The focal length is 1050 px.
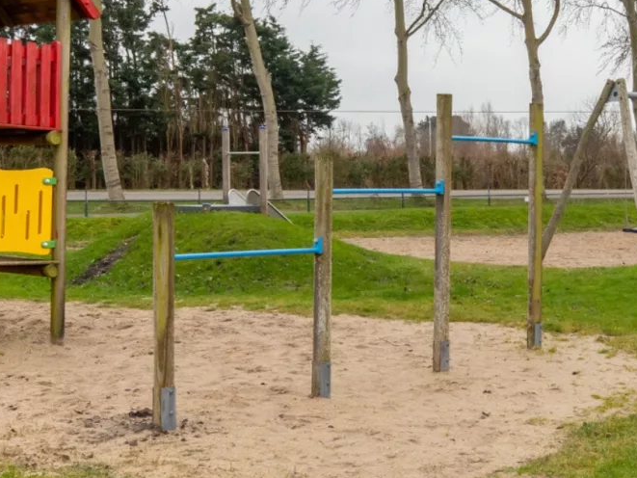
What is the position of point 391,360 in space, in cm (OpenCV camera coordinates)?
(63, 103, 905)

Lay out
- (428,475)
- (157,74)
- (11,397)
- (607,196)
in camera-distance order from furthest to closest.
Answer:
(157,74), (607,196), (11,397), (428,475)

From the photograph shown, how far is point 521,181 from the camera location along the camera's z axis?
108 feet

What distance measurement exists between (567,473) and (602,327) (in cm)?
509

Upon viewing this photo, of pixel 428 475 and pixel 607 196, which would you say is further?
pixel 607 196

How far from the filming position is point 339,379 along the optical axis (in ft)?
27.1

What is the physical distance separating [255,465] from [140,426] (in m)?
1.17

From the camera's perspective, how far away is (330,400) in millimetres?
7534

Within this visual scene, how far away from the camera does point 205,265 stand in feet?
50.1

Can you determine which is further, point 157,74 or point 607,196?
point 157,74

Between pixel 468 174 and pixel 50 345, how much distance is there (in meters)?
24.0

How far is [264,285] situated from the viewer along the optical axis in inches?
563

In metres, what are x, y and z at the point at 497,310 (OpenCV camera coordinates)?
(2.03, 0.81, 11.88)

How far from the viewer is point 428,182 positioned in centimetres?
3170

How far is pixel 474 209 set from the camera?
25923 mm

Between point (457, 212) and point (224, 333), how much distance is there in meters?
15.6

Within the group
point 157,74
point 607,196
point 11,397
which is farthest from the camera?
point 157,74

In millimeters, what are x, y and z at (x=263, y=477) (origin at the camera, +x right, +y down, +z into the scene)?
(-282, 1261, 5759)

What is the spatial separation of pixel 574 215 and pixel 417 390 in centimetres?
1880

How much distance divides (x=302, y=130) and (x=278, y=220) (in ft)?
61.2

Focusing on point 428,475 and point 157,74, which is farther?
point 157,74

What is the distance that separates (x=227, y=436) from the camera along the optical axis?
21.6 feet

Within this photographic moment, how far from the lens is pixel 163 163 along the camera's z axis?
33874 millimetres
